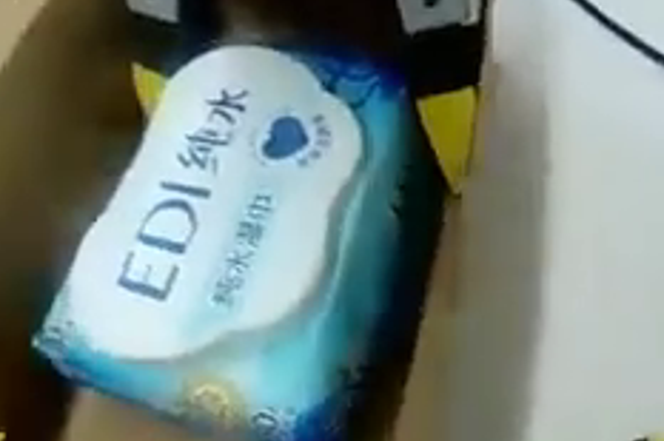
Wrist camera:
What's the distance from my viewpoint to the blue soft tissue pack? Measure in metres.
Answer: Approximately 0.156 m.
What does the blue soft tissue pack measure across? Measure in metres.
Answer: Approximately 0.102 m.
